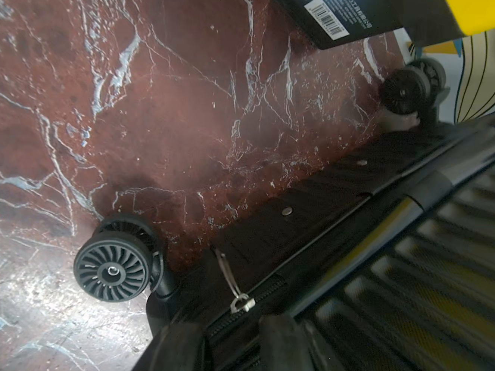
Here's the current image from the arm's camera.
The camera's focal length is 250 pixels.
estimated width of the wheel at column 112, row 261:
5 centimetres
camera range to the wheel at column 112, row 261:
17 centimetres
